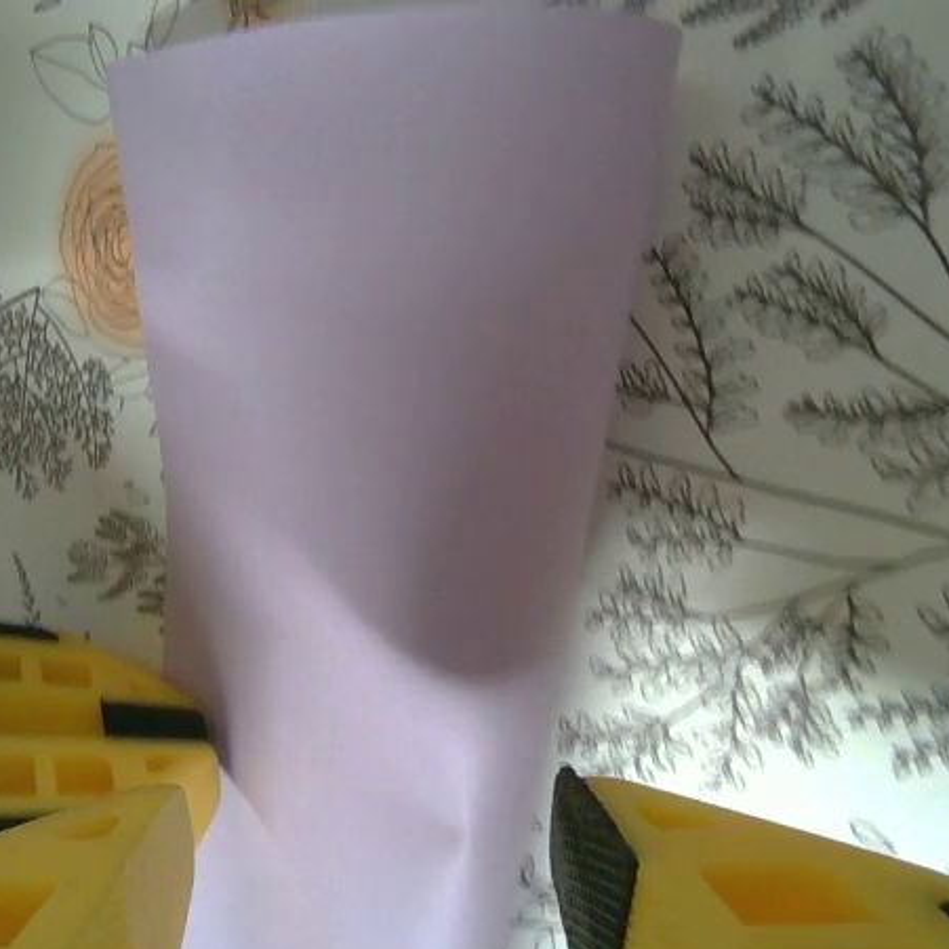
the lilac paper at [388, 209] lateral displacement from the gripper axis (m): right: 0.002
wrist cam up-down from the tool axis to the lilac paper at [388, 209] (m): up: 0.060
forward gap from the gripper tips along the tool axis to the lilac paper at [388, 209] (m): 0.055
